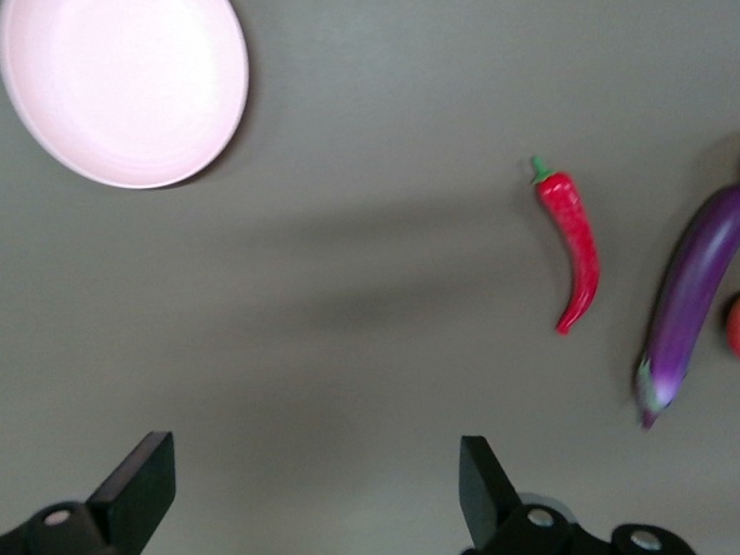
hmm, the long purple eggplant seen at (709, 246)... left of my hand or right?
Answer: The side of the gripper that the long purple eggplant is on is the right.
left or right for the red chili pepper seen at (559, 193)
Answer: The side of the gripper that the red chili pepper is on is the right.
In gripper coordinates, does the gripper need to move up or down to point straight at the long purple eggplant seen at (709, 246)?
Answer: For pointing at the long purple eggplant seen at (709, 246), the required vertical shift in the tool frame is up.
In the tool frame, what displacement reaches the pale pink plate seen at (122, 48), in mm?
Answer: Using the gripper's own axes, the move from the fingertips to the pale pink plate seen at (122, 48) is 179 millimetres left, 218 millimetres up and 256 millimetres forward.
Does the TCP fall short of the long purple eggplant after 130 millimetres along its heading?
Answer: yep
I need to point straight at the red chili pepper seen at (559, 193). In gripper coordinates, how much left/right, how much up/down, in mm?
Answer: The alignment correction needed for the red chili pepper seen at (559, 193) in gripper coordinates is 192 millimetres right and 98 millimetres up.
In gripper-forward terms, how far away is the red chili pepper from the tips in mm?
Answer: For the fingertips to be even with the red chili pepper, the arm must advance 267 millimetres.
